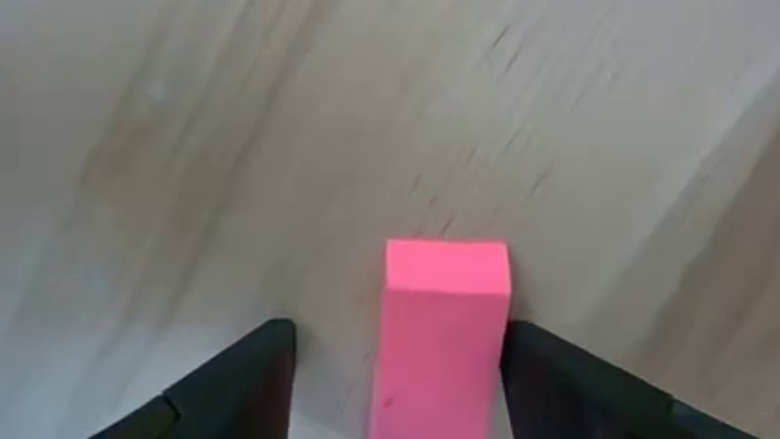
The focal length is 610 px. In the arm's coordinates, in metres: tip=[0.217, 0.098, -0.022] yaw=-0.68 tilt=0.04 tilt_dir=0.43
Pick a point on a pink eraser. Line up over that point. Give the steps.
Pink eraser: pixel (436, 370)
Where the gripper would land: (408, 352)
Error right in the picture: about 0.004 m
Error up in the picture: about 0.002 m
Picture right, in the arm's axes = (cos(yaw), sin(yaw)) = (cos(-0.68), sin(-0.68)) = (0.778, -0.629)
Picture up, in the arm's axes = (-sin(yaw), cos(yaw)) = (0.629, 0.778)
Move = error right * picture right + error up * picture up = 0.004 * (0.778, -0.629) + 0.002 * (0.629, 0.778) = (0.004, -0.001) m
Goal = tip + move = (0.217, 0.098) + (0.004, -0.001) = (0.221, 0.097) m
Distance to move = sqrt(0.004^2 + (-0.001)^2) = 0.004 m
Lined up to begin with (within 0.02 m)? 0.004 < 0.02, so yes
